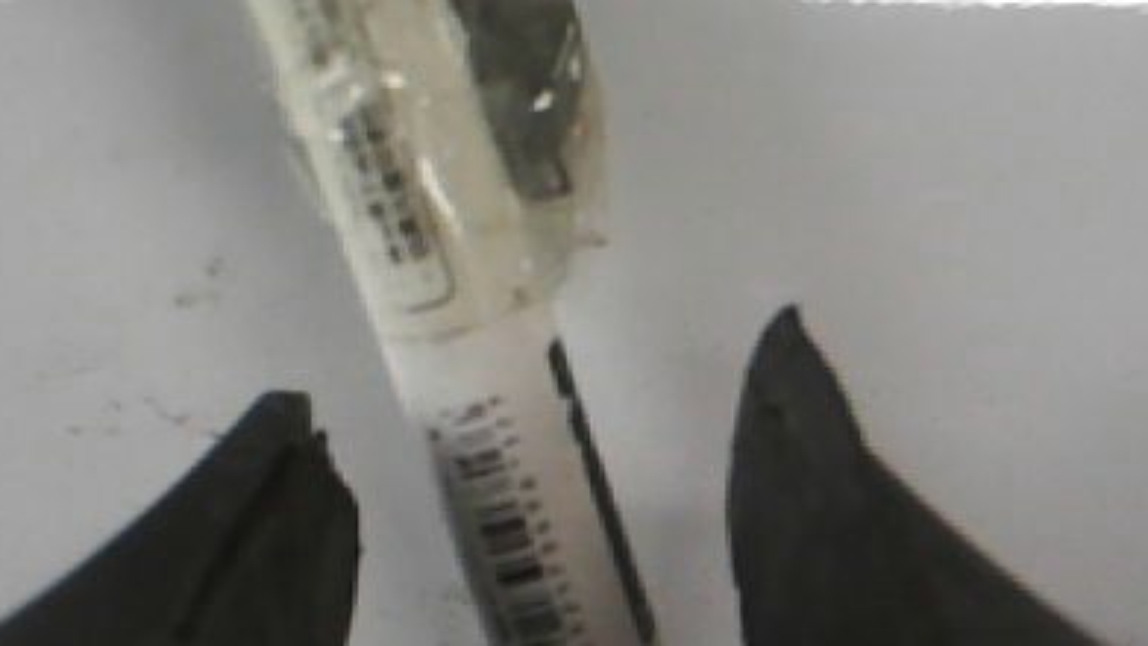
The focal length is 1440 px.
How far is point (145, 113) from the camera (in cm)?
14.1
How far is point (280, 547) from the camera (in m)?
0.092
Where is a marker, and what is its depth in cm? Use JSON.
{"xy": [409, 10], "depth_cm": 11.4}
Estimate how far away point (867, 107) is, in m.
0.136
